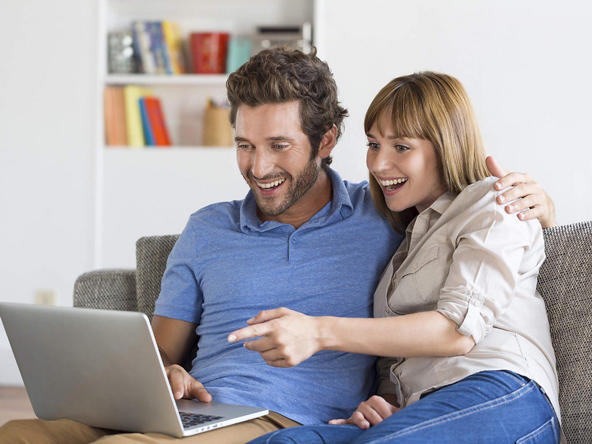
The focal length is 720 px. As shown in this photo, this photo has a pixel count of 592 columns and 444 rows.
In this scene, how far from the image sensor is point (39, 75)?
359 centimetres

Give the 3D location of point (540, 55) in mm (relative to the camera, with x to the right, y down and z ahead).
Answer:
(1073, -731, 3167)

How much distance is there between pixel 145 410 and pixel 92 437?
204 mm

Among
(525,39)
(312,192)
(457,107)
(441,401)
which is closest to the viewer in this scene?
(441,401)

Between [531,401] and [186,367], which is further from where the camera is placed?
[186,367]

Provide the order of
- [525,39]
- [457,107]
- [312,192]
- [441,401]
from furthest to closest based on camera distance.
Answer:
[525,39], [312,192], [457,107], [441,401]

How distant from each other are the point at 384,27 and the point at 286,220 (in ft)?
5.81

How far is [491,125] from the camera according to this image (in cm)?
321

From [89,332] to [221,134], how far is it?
7.85ft

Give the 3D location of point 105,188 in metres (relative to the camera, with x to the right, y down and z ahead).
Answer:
(-0.96, -0.17, 3.56)

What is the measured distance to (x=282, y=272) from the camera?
1.65 m

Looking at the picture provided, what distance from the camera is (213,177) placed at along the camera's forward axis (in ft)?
11.4

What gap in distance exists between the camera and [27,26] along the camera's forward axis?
3.59m

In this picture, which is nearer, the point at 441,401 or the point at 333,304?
the point at 441,401

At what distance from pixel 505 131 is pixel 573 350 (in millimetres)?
1860

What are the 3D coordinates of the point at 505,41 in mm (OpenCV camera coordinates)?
(928, -797, 3186)

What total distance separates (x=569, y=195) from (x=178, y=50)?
2.03 metres

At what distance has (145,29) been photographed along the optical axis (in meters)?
3.60

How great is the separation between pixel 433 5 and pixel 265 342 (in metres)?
2.42

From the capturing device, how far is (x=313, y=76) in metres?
1.80

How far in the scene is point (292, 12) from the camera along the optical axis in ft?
11.8

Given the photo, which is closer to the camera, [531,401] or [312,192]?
[531,401]

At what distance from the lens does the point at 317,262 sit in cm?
165
